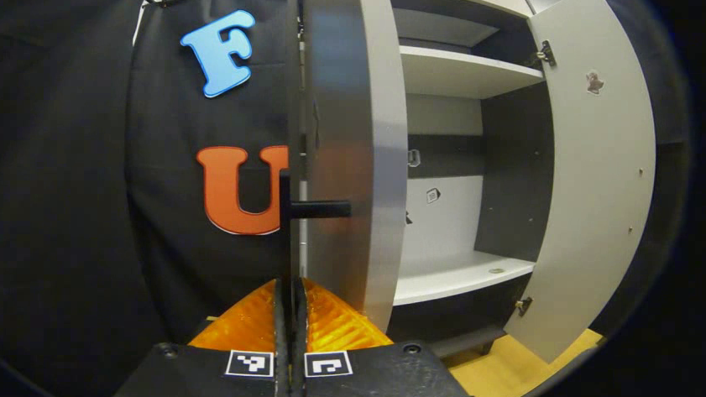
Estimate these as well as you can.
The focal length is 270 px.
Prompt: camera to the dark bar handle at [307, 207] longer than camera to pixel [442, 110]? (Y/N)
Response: N.

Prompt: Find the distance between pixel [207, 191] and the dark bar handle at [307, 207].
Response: 68 cm.

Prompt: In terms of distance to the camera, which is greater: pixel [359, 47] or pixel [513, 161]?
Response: Pixel [513, 161].

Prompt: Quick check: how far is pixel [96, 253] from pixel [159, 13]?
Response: 97 cm.

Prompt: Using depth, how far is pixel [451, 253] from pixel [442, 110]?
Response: 42 cm.

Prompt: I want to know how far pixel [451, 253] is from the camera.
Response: 69 cm.

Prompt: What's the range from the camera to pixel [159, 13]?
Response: 55 cm.

